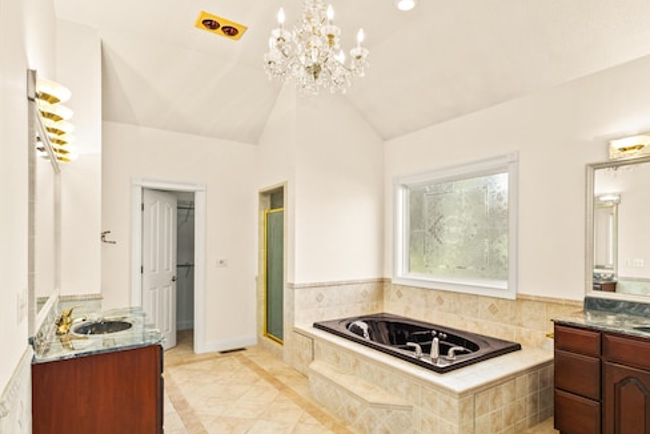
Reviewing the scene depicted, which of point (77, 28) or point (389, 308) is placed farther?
point (389, 308)

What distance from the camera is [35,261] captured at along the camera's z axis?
188 centimetres

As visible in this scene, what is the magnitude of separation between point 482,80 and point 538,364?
2.38 metres

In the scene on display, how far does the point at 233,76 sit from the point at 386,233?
7.90 feet

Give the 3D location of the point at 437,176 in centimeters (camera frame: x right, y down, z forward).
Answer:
(120, -42, 403)

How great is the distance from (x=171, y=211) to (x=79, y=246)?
78.1 inches

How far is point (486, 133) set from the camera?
3.58 meters

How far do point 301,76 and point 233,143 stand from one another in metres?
2.72

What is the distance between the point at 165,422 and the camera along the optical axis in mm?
2872

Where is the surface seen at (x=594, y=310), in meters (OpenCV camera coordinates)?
(2.02, 0.70, 2.70)

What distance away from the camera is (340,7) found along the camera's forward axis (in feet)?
10.1

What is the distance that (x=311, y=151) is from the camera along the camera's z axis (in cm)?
417

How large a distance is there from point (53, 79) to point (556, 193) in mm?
3942

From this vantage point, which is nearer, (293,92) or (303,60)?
(303,60)

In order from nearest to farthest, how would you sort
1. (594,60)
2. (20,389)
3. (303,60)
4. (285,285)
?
(20,389), (303,60), (594,60), (285,285)

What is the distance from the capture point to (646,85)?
8.43 feet

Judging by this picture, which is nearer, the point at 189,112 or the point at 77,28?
the point at 77,28

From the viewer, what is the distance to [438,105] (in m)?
3.84

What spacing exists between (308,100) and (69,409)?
334 centimetres

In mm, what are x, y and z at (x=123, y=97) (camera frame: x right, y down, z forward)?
(-1997, -1173, 4068)

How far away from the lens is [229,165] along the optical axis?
4943 millimetres

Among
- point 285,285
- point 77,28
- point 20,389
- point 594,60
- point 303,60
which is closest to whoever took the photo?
point 20,389

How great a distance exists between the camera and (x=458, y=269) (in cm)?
394
